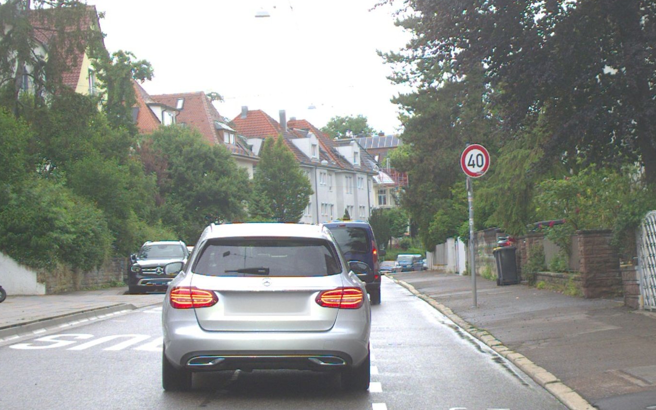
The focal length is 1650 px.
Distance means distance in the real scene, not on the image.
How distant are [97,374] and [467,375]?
3586 millimetres

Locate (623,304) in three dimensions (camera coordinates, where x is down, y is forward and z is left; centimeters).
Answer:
(150, 2507, -449)

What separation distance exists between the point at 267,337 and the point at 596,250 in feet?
56.3

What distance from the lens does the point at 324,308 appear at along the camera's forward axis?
13.0 meters

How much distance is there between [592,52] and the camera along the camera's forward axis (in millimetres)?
23166

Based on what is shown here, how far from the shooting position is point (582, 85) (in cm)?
2282

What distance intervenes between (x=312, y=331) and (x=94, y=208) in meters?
43.3

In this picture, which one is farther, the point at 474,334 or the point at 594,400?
the point at 474,334

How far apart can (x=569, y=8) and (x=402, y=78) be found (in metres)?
56.5

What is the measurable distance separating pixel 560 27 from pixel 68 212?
93.1 ft

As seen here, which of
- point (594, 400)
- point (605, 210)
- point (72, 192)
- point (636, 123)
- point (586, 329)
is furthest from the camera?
point (72, 192)

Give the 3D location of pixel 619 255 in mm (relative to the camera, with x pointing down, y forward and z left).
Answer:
(892, 29017, -5125)

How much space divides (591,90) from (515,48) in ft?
4.27

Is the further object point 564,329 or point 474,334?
point 474,334

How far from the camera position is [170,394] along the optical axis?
1385 centimetres

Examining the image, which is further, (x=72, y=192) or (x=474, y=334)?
(x=72, y=192)

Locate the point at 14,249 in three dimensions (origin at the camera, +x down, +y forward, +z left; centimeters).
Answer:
(131, 4915, 930)

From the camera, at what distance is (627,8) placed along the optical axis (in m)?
22.4

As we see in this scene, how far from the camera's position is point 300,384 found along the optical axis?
15048mm

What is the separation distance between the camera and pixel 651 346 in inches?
674

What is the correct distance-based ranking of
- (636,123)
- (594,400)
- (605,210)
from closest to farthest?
(594,400) < (636,123) < (605,210)

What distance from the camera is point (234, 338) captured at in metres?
12.9

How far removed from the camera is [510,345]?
19976mm
